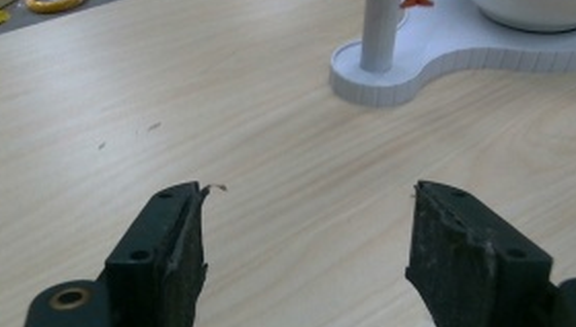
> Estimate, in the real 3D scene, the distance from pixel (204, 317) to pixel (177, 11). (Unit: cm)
29.7 cm.
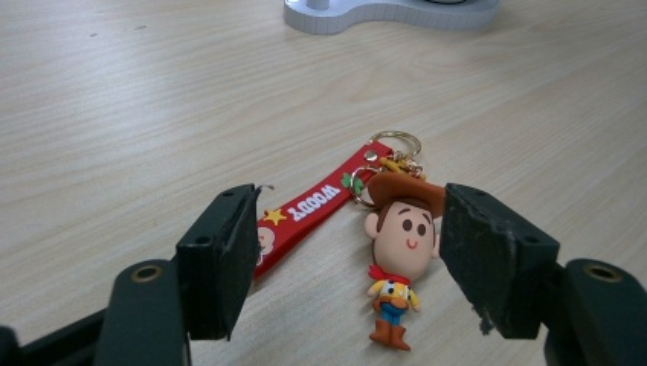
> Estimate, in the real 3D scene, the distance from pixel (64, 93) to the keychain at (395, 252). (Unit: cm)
21.0 cm.
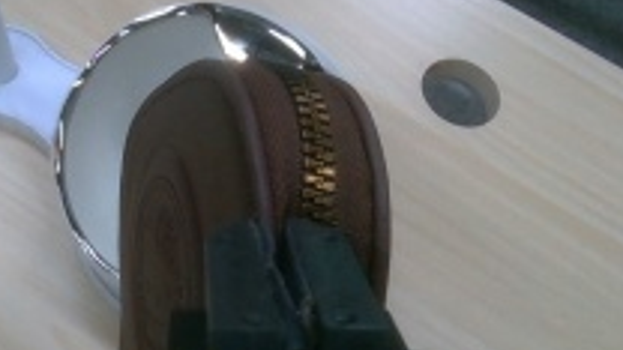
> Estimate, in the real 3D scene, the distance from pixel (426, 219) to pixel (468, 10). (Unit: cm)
16.1 cm.
